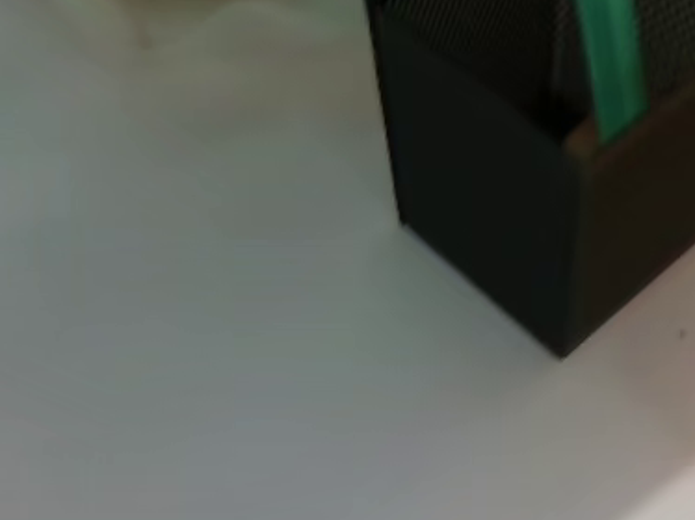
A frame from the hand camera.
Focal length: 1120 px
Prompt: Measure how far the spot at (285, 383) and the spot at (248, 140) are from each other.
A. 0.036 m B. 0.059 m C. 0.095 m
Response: C

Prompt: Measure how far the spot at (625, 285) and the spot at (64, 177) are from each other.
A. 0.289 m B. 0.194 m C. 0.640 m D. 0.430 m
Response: B

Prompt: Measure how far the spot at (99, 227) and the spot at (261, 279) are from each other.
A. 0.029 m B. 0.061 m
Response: B

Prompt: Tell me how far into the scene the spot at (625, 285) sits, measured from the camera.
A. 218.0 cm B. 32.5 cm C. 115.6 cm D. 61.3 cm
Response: B

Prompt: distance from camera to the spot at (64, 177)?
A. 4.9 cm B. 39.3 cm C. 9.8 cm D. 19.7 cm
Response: B

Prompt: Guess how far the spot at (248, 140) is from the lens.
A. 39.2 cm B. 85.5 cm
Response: A

